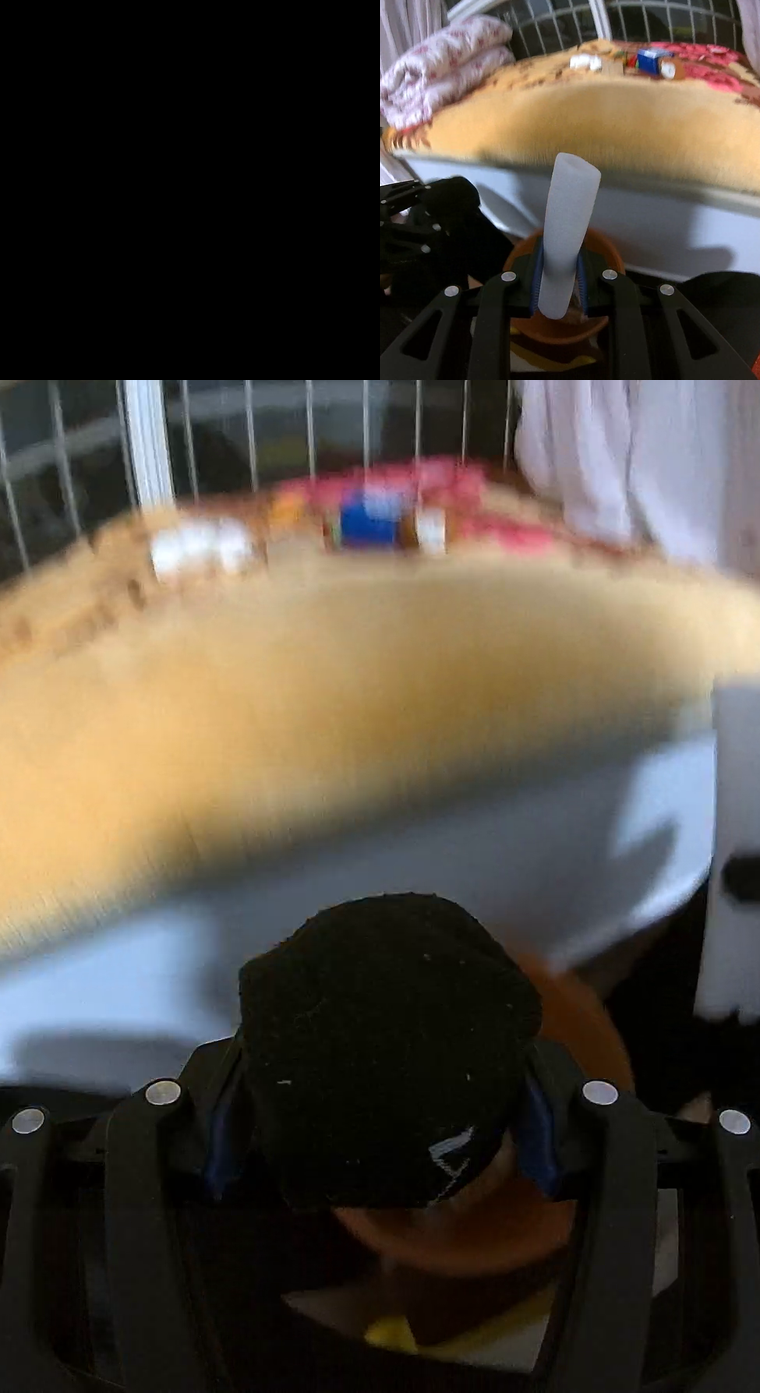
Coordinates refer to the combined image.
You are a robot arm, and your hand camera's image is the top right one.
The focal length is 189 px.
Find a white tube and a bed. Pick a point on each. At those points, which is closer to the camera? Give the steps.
White tube: at (568, 224), depth ≈ 9.5 cm
Bed: at (589, 120), depth ≈ 18.3 cm
Comparison: 9.5 < 18.3
Answer: white tube
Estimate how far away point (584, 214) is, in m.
0.094
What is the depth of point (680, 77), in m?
0.262
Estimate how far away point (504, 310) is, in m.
0.058
